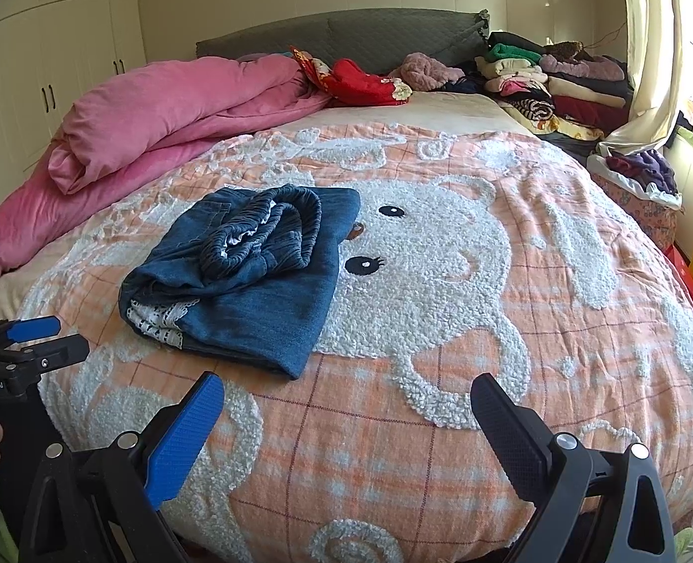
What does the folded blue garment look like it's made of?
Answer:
Denim, with some lacy white trim
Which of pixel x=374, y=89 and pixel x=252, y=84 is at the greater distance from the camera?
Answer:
pixel x=374, y=89
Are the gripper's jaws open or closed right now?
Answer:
The gripper in front is open, with its two jaws spread wide apart.
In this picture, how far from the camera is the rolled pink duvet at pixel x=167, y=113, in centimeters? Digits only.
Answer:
50.5
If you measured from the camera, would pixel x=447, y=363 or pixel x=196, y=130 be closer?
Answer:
pixel x=447, y=363
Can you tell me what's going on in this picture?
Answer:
A gripper reaches toward a bed where a blue garment lies on a peach plaid blanket with a white bear design, with pink bedding and piles of folded clothes behind it.
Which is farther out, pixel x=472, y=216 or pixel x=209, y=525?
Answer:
pixel x=472, y=216
